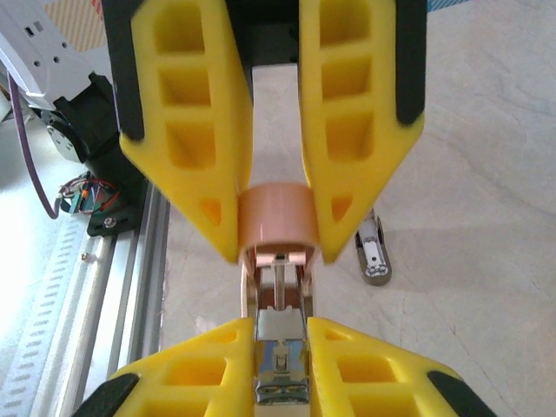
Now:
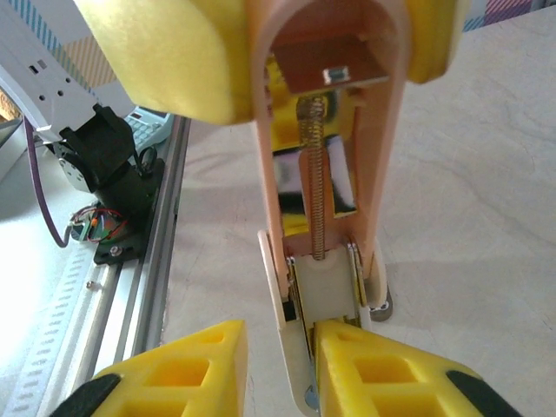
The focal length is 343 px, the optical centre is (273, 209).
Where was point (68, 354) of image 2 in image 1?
[67, 324]
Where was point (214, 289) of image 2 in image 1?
[213, 259]
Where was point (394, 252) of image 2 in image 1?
[392, 220]
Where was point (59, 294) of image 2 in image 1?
[53, 267]
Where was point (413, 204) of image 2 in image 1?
[410, 174]
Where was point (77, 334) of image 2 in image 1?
[75, 305]
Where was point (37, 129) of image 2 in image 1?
[27, 94]
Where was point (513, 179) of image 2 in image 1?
[506, 150]
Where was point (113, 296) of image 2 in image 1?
[109, 267]
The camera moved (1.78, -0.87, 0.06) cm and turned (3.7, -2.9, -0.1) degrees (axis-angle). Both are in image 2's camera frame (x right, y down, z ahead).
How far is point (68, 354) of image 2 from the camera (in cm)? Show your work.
In image 1: (67, 324)
Lens distortion: small
With the camera's turn undone = (67, 324) rotated by (-3.7, 2.9, 0.1) degrees = (85, 345)
Parallax in x = 85 - 68 = 17 px
Pixels from centre = 85 - 273 = -188 px
Depth = (focal length * move right - pixels from centre * move ahead) / parallax = (343 * 1.78 - (-188) * 0.06) / 17 = (610.54 - (-11.28)) / 17 = 621.82 / 17 = 36.6 cm
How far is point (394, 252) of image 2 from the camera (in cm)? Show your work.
In image 1: (392, 220)
Lens distortion: small
With the camera's turn undone = (392, 220) rotated by (-3.7, 2.9, 0.1) degrees = (412, 243)
Parallax in x = 412 - 394 = 18 px
Pixels from centre = 412 - 273 = 139 px
Depth = (focal length * move right - pixels from centre * move ahead) / parallax = (343 * 1.78 - 139 * 0.06) / 18 = (610.54 - 8.34) / 18 = 602.2 / 18 = 33.5 cm
